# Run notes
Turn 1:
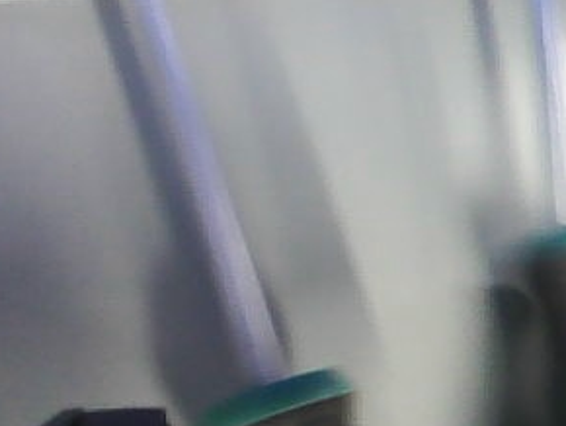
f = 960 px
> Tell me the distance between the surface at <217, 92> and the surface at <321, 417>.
0.079 metres.
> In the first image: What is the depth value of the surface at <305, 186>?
0.205 metres.
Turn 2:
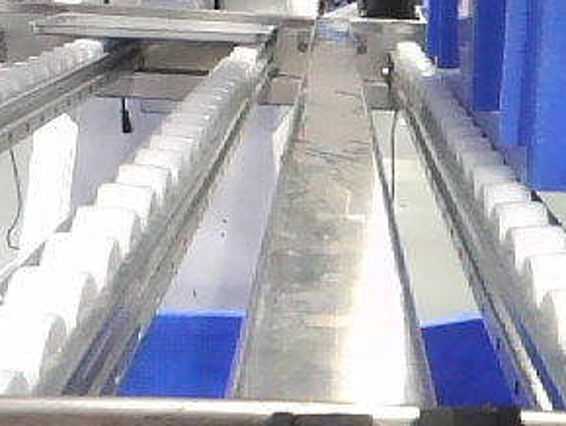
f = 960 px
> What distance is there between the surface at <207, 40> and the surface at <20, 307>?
0.720 metres.
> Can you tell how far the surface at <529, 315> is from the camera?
0.322 metres.
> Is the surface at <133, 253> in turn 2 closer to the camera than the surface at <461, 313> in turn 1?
No.
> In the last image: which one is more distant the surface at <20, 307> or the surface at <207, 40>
The surface at <207, 40>.
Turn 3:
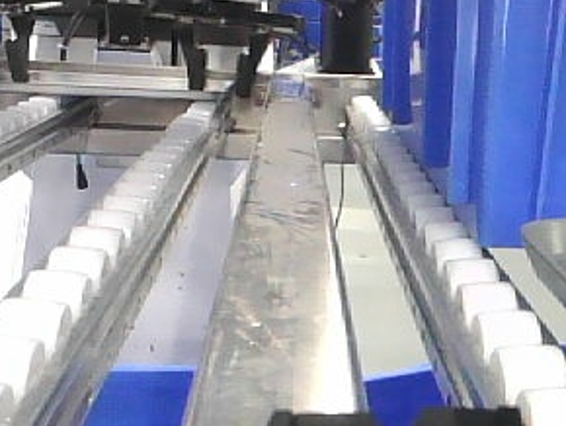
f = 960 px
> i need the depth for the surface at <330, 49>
1.245 metres.
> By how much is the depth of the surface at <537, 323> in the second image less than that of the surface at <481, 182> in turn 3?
0.122 metres.
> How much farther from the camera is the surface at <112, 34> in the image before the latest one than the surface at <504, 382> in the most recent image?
0.677 metres.
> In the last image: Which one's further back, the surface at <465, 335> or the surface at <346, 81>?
The surface at <346, 81>.
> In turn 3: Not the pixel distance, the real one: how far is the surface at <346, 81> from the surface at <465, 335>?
0.811 metres.
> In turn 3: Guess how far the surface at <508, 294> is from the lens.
0.365 metres.
